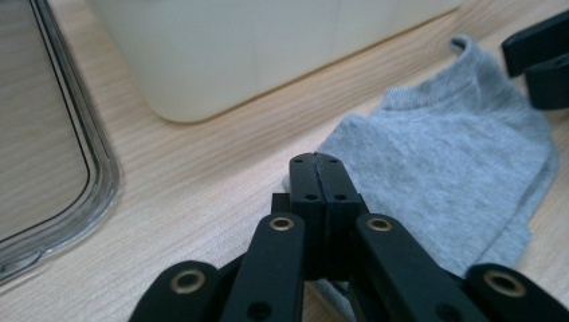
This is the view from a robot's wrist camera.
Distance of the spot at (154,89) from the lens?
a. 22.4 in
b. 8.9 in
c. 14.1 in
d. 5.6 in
d.
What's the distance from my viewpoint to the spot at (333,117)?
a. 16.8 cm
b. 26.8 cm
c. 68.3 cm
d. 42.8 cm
a.
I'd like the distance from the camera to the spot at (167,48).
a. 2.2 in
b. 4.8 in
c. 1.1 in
b.
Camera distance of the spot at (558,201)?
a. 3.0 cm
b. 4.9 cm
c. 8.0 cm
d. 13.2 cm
d.
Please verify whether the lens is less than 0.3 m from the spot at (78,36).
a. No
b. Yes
b.
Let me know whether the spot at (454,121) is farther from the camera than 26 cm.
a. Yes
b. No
b.
